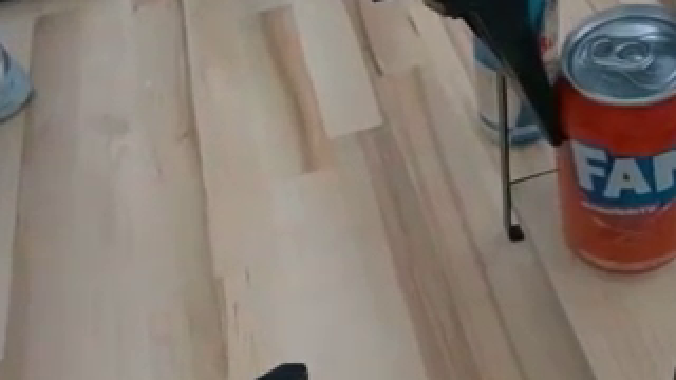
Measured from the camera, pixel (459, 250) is 41.8 centimeters away.
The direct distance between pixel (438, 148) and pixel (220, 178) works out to 15.6 centimeters.
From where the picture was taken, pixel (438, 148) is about 47.6 centimeters away.
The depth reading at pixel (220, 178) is 50.5 centimeters.
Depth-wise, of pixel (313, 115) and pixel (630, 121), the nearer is pixel (630, 121).
